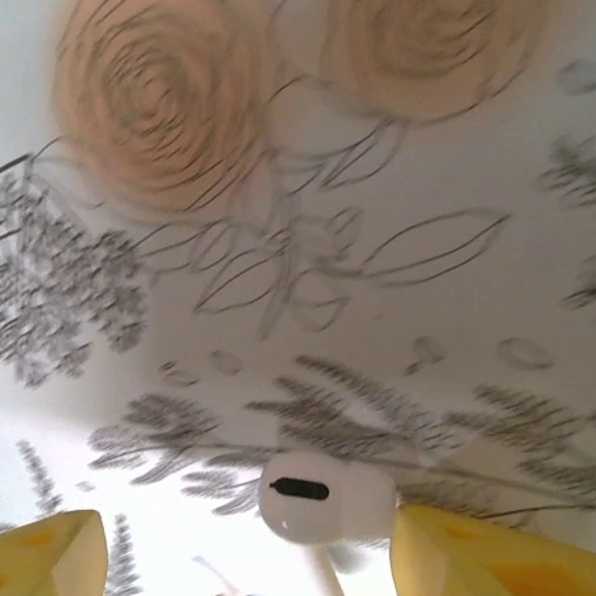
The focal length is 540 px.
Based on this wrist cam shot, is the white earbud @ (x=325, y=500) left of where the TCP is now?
no
